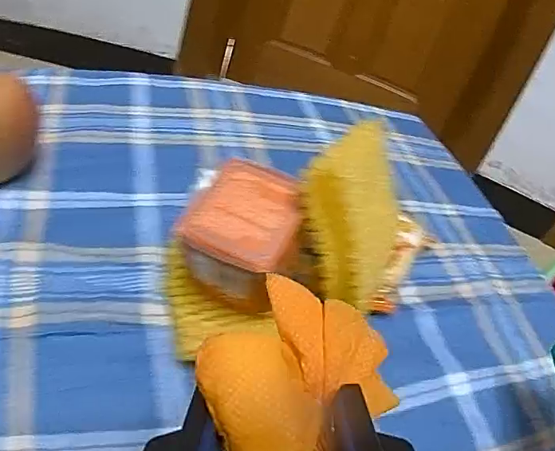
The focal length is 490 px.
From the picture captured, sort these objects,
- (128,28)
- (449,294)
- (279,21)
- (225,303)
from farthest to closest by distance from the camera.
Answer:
(279,21) → (128,28) → (449,294) → (225,303)

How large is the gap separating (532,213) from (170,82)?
1.42 metres

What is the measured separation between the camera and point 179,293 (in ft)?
0.75

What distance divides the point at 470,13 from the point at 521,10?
190mm

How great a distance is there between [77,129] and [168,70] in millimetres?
1237

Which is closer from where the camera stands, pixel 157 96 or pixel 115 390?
pixel 115 390

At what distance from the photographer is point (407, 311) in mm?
278

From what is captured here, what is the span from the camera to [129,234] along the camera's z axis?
0.26 m

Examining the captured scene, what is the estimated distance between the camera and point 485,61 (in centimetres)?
137.5

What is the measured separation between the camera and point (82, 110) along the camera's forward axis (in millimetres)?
340

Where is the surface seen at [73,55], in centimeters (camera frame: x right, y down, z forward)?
(-68.0, -58.4, 148.2)

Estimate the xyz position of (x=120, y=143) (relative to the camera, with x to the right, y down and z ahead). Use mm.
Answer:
(-108, -57, 322)

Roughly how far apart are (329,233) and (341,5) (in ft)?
4.77

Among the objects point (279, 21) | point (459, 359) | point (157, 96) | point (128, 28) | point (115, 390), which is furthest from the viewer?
point (279, 21)

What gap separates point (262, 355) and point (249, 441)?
2.2 centimetres

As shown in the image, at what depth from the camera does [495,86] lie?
1.27 metres

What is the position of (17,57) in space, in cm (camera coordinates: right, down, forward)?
(-91.5, -61.2, 149.1)

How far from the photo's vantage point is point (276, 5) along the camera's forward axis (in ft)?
4.91

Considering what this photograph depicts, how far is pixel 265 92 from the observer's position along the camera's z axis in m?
0.44

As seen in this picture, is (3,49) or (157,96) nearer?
(157,96)

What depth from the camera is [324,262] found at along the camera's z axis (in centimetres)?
21.0

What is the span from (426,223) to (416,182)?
58 mm

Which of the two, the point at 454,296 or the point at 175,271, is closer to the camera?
the point at 175,271
